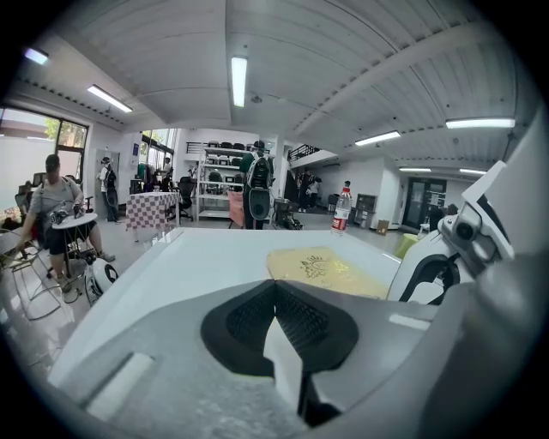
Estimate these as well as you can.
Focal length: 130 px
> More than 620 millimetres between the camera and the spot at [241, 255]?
No.
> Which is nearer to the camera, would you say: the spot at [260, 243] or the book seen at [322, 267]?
book seen at [322, 267]
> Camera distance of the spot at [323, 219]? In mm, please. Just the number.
4815
